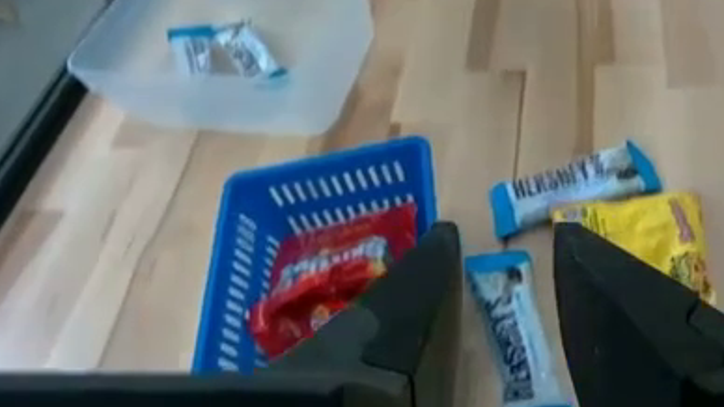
<question>Between the yellow pack at x=654, y=226 and the blue basket at x=301, y=195, which lies closer to the gripper fingers?
Options: the yellow pack | the blue basket</question>
<answer>the yellow pack</answer>
